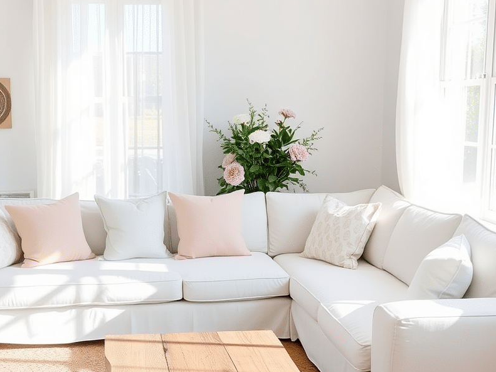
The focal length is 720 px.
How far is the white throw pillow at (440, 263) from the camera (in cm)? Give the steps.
Endpoints: (412, 278), (472, 278)
Real span ≈ 25.6 cm
Apparent span = 472 - 412 = 60 px
Depth = focal length · real span / apparent span = 720 · 25.6 / 60 = 307.2 cm
